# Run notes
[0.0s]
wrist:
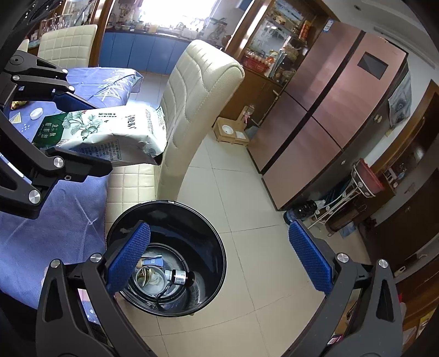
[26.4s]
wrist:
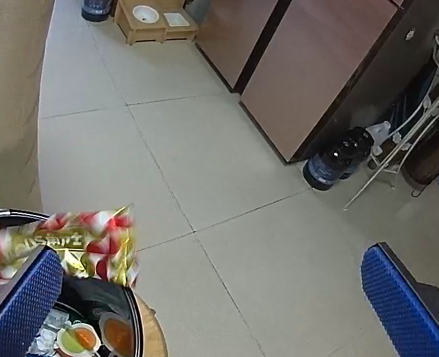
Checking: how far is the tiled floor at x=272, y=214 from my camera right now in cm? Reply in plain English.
The tiled floor at x=272, y=214 sits about 131.3cm away.
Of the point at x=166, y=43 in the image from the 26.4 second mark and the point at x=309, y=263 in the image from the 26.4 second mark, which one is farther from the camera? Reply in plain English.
The point at x=166, y=43 in the image from the 26.4 second mark.
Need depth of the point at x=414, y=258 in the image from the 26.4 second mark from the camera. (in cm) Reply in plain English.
It's about 144.7cm away.
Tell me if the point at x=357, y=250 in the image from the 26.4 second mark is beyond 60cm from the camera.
yes
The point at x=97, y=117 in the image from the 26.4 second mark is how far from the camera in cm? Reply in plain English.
128.4cm.
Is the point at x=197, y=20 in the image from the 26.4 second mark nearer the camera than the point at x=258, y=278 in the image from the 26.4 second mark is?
no
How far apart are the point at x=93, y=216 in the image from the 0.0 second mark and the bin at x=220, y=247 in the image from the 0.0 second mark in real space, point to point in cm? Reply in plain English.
approx 22.4cm
